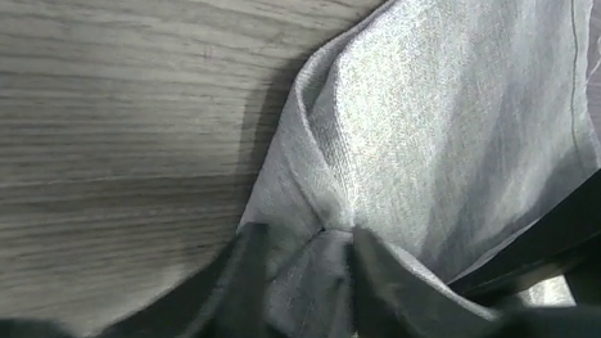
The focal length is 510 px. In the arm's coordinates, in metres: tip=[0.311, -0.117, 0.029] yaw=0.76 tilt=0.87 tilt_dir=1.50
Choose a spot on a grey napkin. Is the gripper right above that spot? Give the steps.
Grey napkin: pixel (473, 122)
Going straight down, the gripper lands at: (286, 225)
Offset right in the image ≈ 0.107 m
Offset up in the image ≈ 0.015 m
Image right, in the arm's axes = (cos(yaw), sin(yaw)) = (cos(0.76), sin(0.76)) = (0.725, 0.689)
Image up, in the arm's axes = (-sin(yaw), cos(yaw)) = (-0.689, 0.725)
Move = offset right × image right + offset up × image up = 0.107 × (0.725, 0.689) + 0.015 × (-0.689, 0.725) = (0.067, 0.085) m
New position = tip + move = (0.311, -0.117) + (0.067, 0.085) = (0.378, -0.032) m
Length of the move = √(0.067² + 0.085²) = 0.108 m
Lined up (within 0.02 m)? 0.108 ≥ 0.02, so no
